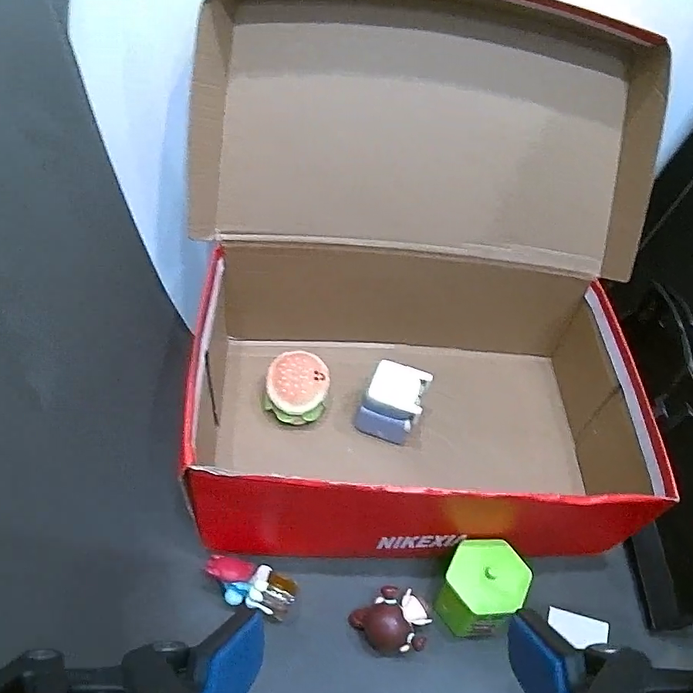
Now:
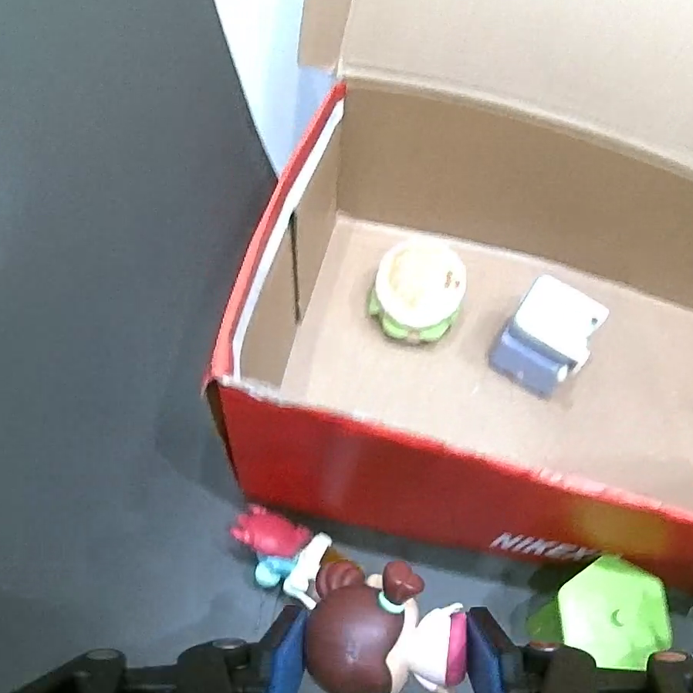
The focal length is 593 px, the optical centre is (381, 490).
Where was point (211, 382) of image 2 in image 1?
[186, 470]
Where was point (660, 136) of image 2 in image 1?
[450, 238]
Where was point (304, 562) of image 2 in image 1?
[257, 583]
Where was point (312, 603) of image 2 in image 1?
[268, 610]
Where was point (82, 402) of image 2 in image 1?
[100, 499]
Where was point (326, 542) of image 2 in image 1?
[267, 568]
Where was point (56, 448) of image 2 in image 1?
[92, 529]
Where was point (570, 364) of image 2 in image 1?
[411, 417]
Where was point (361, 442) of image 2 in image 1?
[285, 494]
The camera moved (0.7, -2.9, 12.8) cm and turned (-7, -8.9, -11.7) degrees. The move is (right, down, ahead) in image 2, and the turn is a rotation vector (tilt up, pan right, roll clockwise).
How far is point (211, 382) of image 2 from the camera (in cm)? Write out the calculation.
In image 1: (186, 470)
Lens distortion: too large to triangulate
Depth by eye: about 18.4 cm
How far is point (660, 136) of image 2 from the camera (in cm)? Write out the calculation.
In image 1: (450, 238)
Lens distortion: too large to triangulate
Depth by eye: about 25.4 cm
